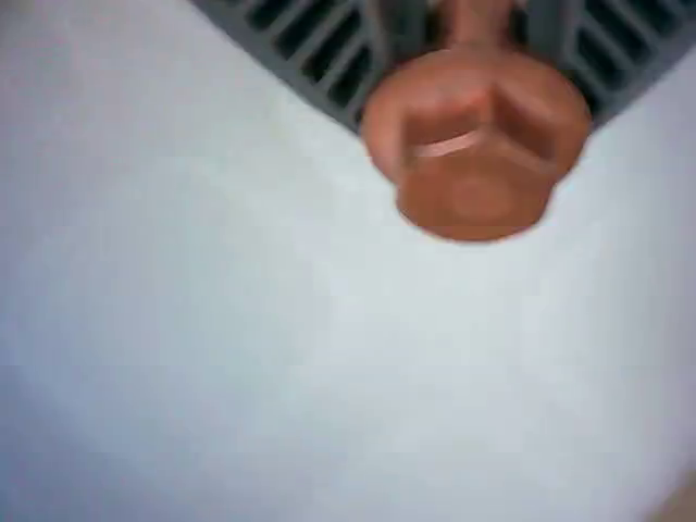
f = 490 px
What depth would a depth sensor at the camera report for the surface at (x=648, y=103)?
17.9 centimeters
